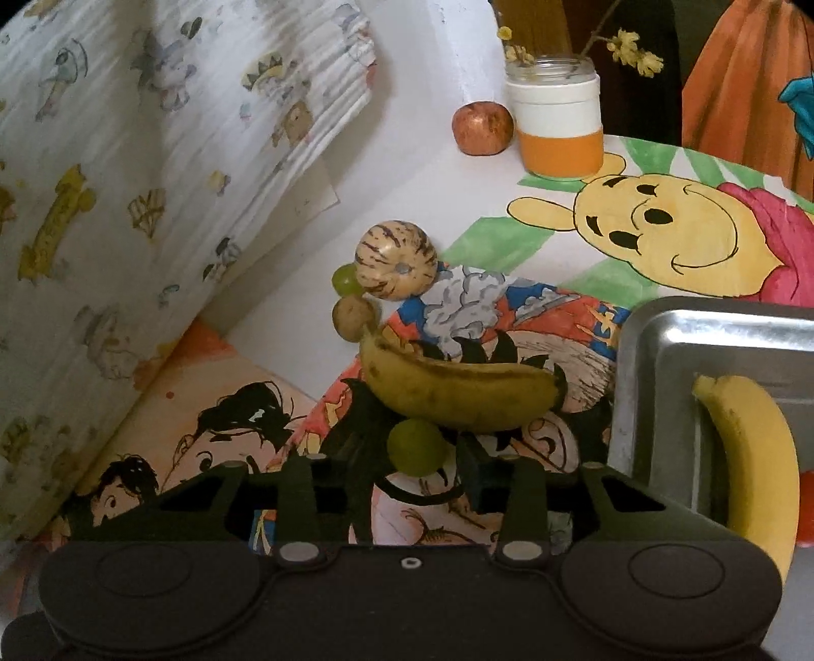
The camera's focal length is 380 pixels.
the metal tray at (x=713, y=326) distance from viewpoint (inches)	5.8
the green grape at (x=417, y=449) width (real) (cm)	2.6
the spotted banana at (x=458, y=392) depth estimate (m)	0.155
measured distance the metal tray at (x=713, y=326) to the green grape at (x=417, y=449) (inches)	6.3
